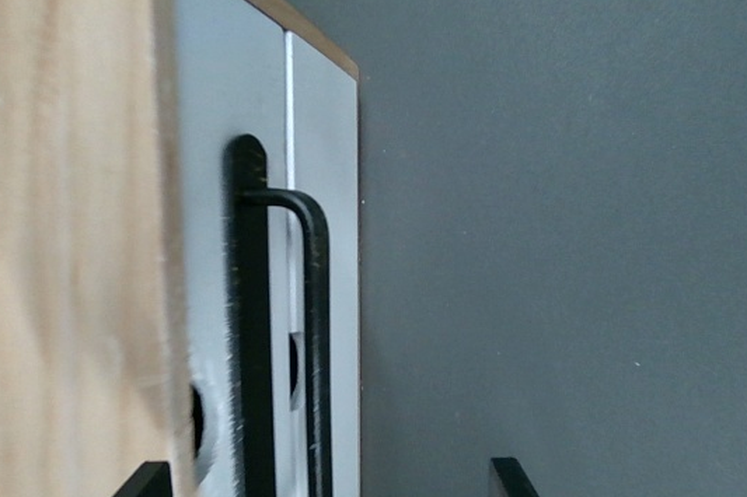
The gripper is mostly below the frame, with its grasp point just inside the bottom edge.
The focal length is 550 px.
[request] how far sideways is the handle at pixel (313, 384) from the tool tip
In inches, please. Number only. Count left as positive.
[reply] +0.5
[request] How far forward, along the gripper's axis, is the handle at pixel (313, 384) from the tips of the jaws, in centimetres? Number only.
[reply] 5.7
